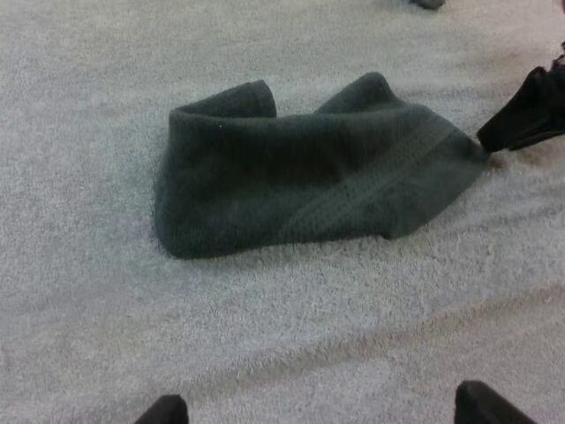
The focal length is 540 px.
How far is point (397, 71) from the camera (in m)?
0.415
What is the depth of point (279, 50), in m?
0.396
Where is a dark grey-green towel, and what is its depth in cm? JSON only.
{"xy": [300, 177], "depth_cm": 33.8}
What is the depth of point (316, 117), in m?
0.345
